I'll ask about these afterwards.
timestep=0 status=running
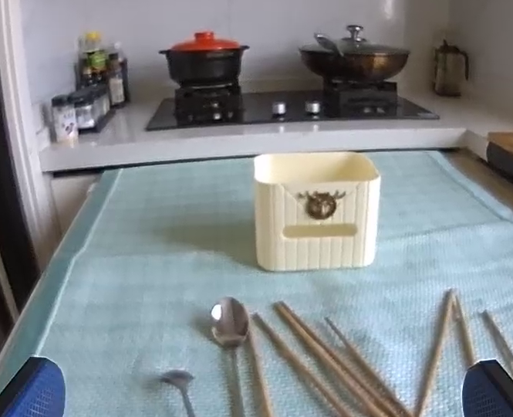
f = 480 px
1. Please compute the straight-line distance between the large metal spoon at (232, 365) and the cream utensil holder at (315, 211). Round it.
About 22 cm
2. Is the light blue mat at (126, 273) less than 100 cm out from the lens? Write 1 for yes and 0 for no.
1
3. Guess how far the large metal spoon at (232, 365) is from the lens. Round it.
About 46 cm
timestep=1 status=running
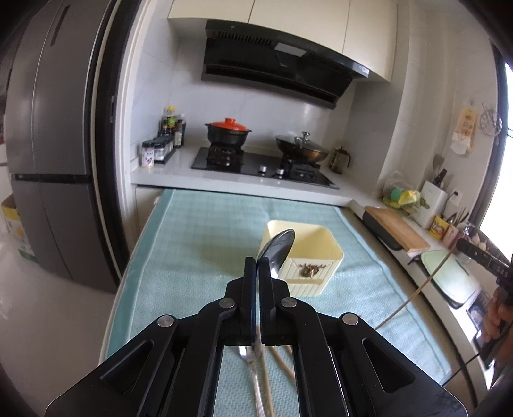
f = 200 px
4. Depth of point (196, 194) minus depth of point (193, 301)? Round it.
About 38 cm
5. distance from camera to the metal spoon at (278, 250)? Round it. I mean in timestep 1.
About 13 cm
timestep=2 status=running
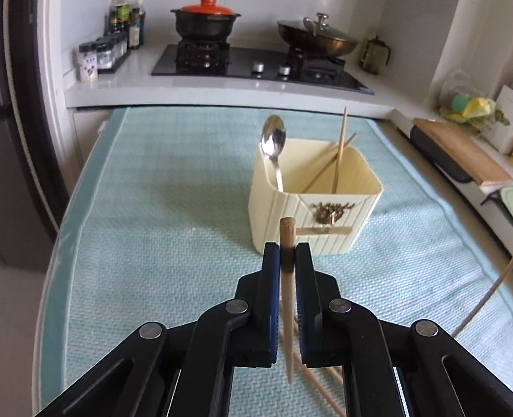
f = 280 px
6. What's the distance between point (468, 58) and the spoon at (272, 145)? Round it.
About 105 cm
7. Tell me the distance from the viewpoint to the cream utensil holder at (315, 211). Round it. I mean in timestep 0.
About 59 cm
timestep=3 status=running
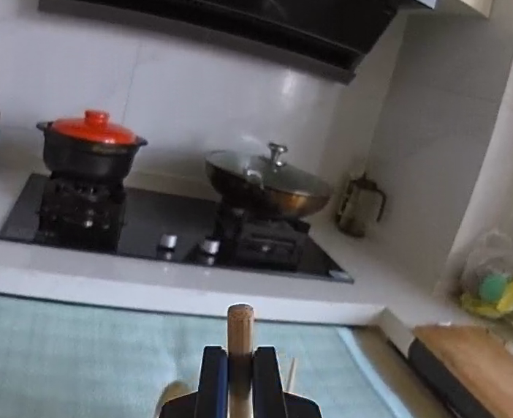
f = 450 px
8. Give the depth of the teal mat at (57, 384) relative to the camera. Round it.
About 52 cm
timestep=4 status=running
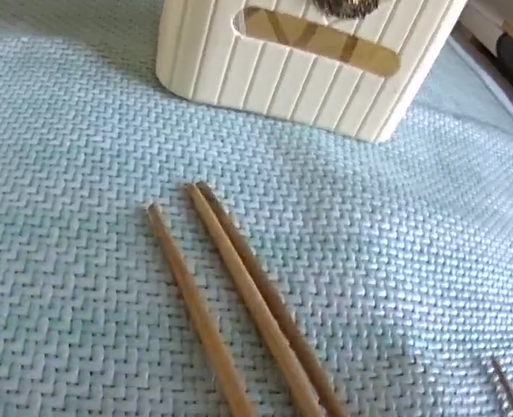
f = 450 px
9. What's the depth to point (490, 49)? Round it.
About 66 cm
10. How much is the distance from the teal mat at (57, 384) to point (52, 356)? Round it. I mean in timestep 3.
About 6 cm
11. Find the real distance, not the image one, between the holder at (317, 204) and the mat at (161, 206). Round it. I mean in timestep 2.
About 25 cm
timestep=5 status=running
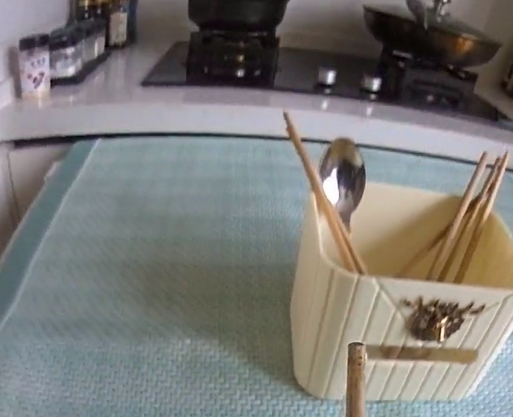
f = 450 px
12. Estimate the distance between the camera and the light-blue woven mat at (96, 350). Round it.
About 35 cm
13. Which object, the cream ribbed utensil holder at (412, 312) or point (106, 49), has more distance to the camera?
Point (106, 49)
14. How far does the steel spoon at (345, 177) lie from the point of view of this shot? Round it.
About 34 cm
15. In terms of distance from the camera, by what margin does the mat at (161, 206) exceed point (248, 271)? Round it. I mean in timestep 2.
About 6 cm
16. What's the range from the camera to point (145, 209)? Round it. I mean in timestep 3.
About 106 cm
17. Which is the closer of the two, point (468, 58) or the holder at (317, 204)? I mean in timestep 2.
The holder at (317, 204)
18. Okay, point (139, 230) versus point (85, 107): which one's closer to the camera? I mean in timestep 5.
Point (139, 230)
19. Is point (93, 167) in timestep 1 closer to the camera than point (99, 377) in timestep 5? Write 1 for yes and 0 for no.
0
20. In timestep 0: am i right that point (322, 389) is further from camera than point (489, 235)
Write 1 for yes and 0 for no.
0
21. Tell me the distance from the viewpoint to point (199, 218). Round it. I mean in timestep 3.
About 112 cm
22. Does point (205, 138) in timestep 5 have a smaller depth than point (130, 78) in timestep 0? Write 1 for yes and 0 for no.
1
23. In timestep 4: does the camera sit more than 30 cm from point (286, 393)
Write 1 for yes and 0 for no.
0
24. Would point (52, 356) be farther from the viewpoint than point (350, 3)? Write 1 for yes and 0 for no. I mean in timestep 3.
0
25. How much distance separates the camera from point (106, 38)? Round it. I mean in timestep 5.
About 104 cm
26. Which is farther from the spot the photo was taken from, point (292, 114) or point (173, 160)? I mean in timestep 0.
Point (292, 114)
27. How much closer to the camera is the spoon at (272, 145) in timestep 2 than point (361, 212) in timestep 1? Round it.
44 cm
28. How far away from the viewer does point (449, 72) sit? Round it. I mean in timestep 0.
About 147 cm
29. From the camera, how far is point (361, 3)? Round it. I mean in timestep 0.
About 149 cm
